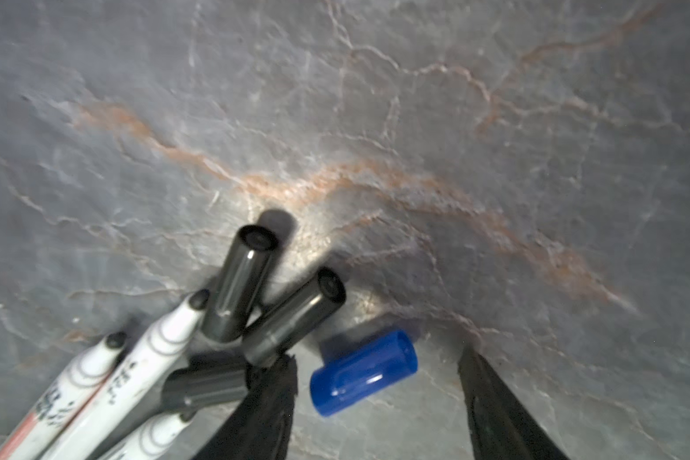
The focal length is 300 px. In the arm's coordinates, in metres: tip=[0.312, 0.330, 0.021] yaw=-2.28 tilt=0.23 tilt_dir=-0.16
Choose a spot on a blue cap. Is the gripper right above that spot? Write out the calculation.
Blue cap: pixel (363, 373)
Where the gripper would land: (375, 371)
Error right in the picture ≈ -0.003 m
Error up in the picture ≈ 0.001 m
Picture right, in the arm's axes = (cos(yaw), sin(yaw)) = (cos(-2.28), sin(-2.28)) = (-0.651, -0.759)
Picture up, in the arm's axes = (-sin(yaw), cos(yaw)) = (0.759, -0.651)
Move = error right × picture right + error up × picture up = -0.003 × (-0.651, -0.759) + 0.001 × (0.759, -0.651) = (0.003, 0.002) m
Target = tip + move = (0.312, 0.330) + (0.003, 0.002) = (0.315, 0.332) m
Length of the move = √(0.003² + 0.002²) = 0.004 m
Lined up (within 0.02 m)? 0.004 < 0.02, so yes
